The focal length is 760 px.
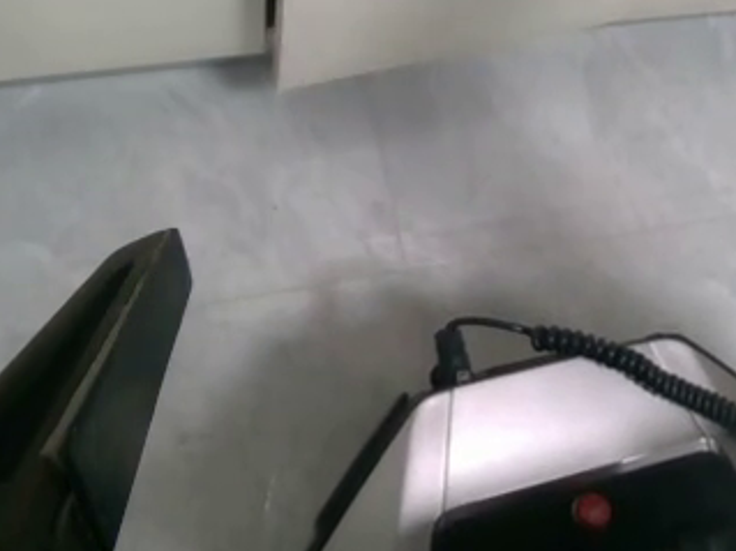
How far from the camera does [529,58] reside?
3.011 ft

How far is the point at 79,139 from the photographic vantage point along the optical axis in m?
0.805

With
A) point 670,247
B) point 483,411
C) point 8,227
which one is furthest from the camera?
point 670,247

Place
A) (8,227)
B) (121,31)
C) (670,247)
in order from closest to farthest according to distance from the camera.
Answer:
(121,31) → (8,227) → (670,247)

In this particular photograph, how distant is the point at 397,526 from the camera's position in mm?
538

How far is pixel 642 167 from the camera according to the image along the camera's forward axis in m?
0.914

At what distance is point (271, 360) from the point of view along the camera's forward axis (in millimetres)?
791

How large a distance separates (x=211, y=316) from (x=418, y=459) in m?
0.323

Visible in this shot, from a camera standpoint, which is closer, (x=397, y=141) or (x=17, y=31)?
(x=17, y=31)

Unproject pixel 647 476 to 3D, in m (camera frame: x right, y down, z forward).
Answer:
(0.225, 0.162, 0.591)

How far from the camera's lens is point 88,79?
0.816 meters

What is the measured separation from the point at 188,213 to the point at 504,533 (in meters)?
0.465

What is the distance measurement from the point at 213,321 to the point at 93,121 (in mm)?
247

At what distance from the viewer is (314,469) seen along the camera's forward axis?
30.51 inches

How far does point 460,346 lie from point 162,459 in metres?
0.328

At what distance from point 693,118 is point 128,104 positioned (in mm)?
681

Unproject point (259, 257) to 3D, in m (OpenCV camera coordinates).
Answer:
(-0.114, -0.019, 0.814)

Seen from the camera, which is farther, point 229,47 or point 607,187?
point 607,187

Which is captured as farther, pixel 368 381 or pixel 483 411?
pixel 368 381

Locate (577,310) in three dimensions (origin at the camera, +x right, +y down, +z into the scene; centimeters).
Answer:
(24.3, 4.1, 86.0)

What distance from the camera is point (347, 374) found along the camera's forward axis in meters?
0.801

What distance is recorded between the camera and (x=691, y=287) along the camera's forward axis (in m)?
0.890

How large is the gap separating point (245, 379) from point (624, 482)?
0.388 metres
